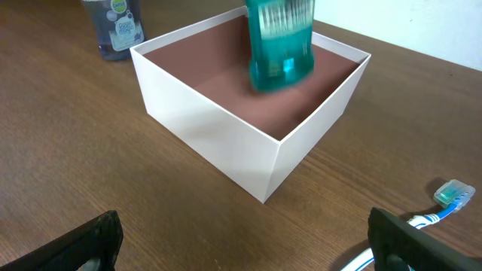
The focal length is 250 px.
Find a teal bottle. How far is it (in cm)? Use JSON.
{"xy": [280, 18], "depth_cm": 23.4}
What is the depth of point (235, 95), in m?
0.359
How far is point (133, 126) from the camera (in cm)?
30.6
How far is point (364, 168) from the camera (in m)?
0.285
